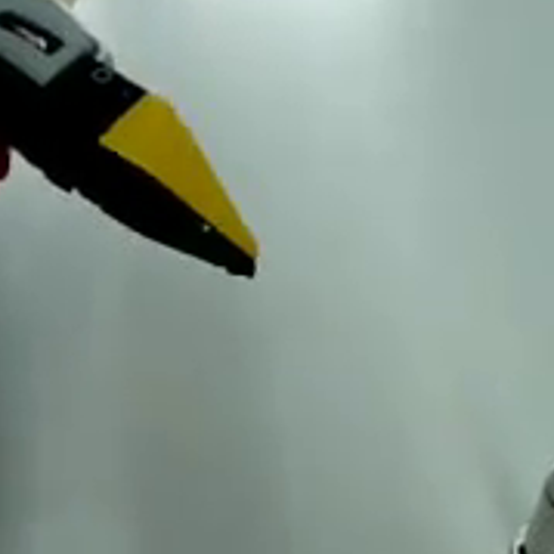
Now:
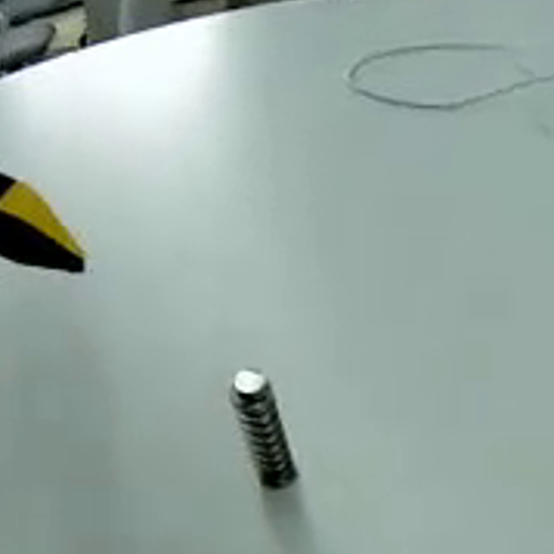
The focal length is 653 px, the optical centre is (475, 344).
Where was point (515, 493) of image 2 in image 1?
out of view
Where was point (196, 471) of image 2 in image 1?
[397, 542]
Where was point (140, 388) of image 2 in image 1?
[318, 383]
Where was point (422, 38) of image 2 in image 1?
out of view
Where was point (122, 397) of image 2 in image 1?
[288, 393]
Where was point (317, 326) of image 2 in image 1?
out of view
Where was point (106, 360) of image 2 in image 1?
[268, 325]
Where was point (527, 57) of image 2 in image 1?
out of view
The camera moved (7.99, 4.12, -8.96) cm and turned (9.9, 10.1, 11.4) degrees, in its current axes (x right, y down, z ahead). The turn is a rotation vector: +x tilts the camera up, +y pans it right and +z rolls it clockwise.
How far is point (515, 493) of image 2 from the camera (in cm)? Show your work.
In image 1: out of view, so can't triangulate
Depth by eye ≈ 26.2 cm
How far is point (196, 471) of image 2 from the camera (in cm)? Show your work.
In image 1: (397, 542)
Lens distortion: too large to triangulate
Depth by eye ≈ 25.7 cm
